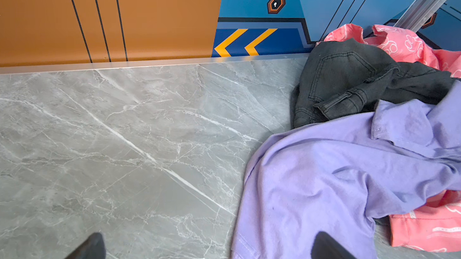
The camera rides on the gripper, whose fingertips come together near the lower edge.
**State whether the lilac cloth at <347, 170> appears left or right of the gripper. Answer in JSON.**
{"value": "right"}

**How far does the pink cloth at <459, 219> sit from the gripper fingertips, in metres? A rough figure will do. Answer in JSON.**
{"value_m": 0.40}

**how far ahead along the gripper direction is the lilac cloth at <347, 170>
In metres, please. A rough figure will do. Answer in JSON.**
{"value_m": 0.20}

